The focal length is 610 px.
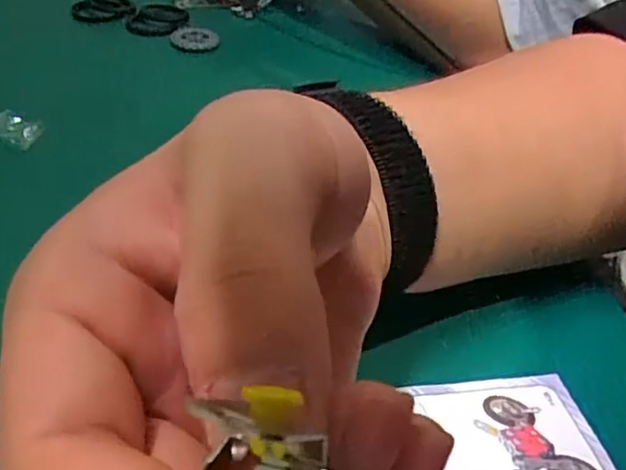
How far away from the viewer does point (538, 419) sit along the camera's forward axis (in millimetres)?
225

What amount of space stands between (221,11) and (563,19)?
0.246 metres

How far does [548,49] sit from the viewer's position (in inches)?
11.65

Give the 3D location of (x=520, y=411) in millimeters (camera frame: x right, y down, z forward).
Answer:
(72, 62, 226)

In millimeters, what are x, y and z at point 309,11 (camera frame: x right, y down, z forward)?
(-3, -179, 487)

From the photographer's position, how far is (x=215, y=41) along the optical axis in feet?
1.370

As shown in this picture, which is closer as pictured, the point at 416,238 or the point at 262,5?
the point at 416,238

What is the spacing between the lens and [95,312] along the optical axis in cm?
10.4

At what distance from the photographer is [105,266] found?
0.109 m

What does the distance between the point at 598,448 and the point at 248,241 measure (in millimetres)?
180

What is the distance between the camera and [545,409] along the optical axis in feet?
0.749

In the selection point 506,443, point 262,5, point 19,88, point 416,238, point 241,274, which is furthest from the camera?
point 19,88

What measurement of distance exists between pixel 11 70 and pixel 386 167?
0.584 meters

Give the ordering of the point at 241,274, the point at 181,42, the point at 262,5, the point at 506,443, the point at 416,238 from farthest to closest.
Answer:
the point at 262,5 > the point at 181,42 > the point at 506,443 > the point at 416,238 > the point at 241,274

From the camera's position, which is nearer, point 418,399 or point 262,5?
point 418,399

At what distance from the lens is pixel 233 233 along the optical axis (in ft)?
0.305

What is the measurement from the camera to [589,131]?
9.39 inches

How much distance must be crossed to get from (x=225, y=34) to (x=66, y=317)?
1.203ft

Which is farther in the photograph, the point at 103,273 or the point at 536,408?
the point at 536,408

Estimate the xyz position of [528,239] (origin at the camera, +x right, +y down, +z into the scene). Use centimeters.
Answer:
(7.7, 0.1, 23.2)

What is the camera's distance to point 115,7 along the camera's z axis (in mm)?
440

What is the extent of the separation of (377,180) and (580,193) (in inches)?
3.75

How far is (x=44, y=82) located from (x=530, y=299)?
56.9cm
